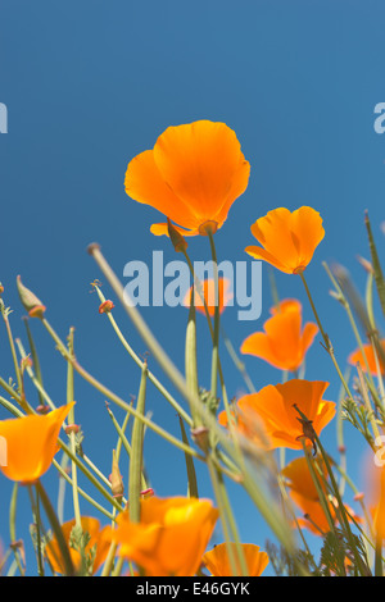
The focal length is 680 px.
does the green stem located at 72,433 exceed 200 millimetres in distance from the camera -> yes
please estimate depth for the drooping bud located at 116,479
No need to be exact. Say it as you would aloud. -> two hundred seventy-nine millimetres
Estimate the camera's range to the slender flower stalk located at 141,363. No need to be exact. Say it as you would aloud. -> two hundred ninety-five millimetres
